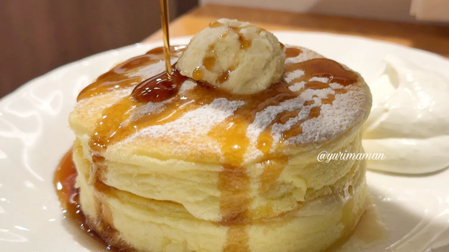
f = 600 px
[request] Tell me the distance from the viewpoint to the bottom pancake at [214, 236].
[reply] 9 in
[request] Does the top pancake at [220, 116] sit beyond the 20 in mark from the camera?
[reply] no
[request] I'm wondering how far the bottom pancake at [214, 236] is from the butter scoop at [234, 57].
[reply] 3 in
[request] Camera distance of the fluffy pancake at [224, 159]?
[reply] 9 in
